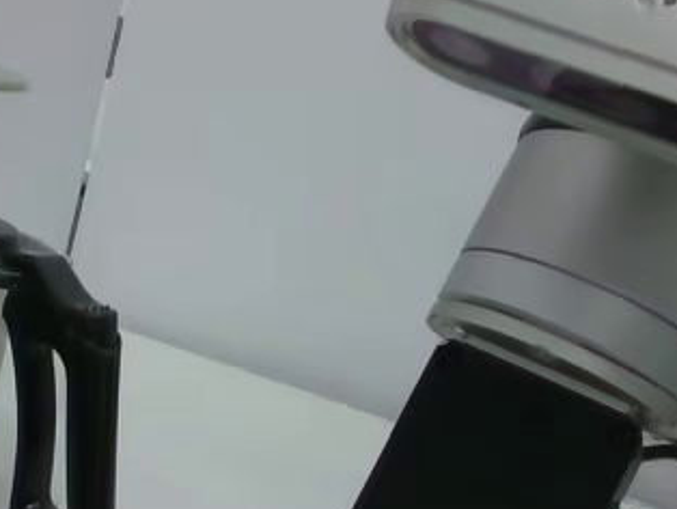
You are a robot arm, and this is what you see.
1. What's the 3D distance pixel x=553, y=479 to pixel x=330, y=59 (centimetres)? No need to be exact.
63 centimeters.
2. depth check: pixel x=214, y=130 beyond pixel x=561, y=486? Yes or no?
Yes.
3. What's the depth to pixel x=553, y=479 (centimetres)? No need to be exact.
25 centimeters.
